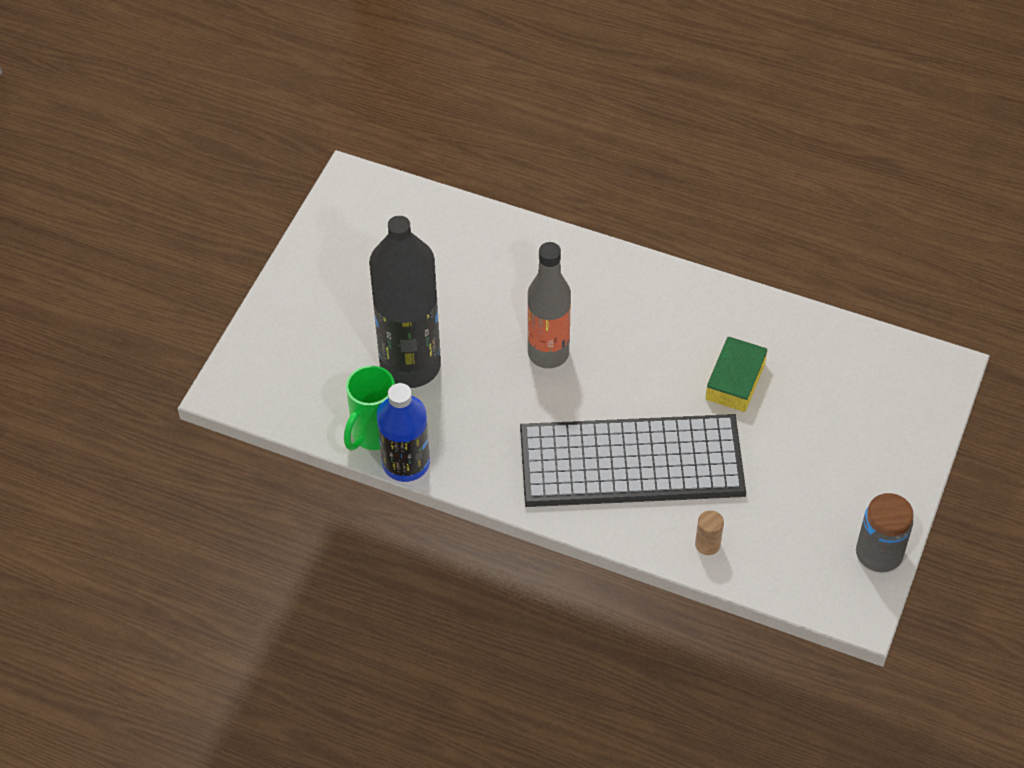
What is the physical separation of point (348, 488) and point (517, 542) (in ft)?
1.06

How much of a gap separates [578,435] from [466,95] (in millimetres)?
1541

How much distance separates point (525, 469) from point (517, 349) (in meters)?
0.21

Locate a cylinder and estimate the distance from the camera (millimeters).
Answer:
[709, 532], 2673 millimeters

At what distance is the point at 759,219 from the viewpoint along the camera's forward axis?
4001 millimetres

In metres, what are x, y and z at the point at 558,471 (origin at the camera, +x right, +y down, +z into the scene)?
(0.064, 0.120, 2.783)

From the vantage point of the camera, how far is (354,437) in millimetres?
2822

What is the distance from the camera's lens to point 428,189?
309.1cm

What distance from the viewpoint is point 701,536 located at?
2690 mm

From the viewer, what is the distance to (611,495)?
2.76m

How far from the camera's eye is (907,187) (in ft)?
13.27

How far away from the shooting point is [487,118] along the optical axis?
4.16 m

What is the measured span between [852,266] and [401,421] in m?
1.51

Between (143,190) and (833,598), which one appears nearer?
(833,598)

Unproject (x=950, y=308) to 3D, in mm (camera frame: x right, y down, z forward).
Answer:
(833, -143, 3873)

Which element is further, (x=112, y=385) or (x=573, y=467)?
(x=112, y=385)

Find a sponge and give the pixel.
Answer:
(736,374)

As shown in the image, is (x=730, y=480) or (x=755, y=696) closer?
(x=730, y=480)

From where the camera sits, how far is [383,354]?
284.0 cm
